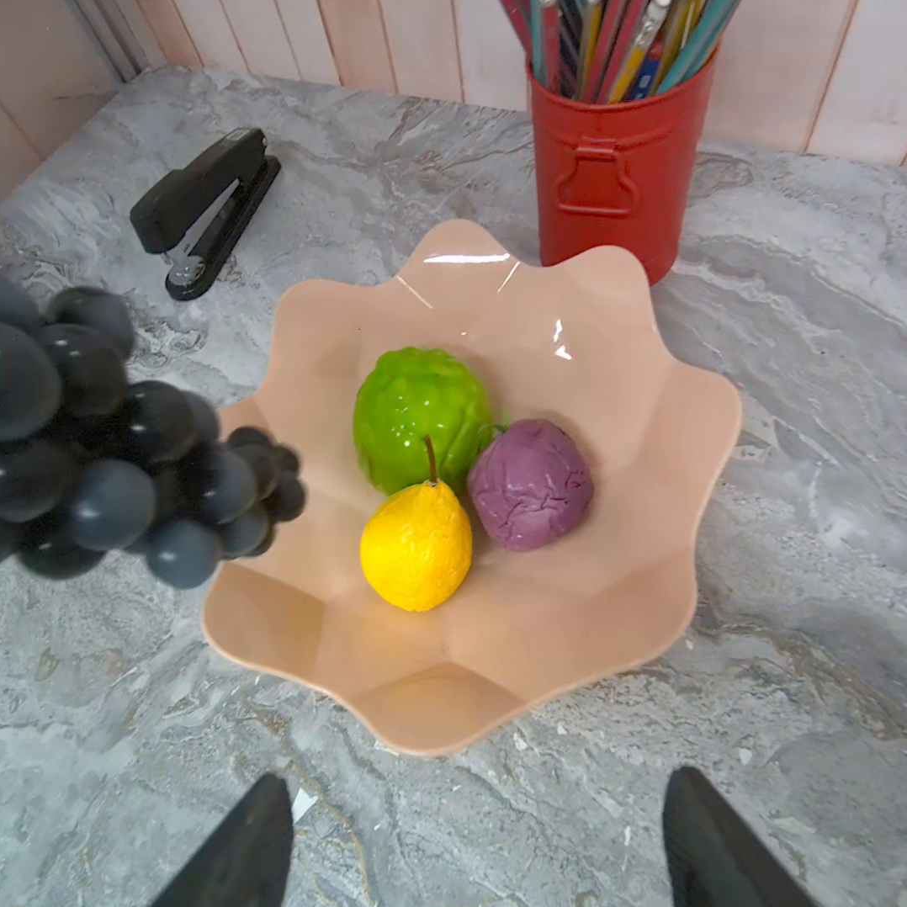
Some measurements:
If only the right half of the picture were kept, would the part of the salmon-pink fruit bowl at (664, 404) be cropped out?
No
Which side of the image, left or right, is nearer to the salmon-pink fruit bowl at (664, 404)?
Right
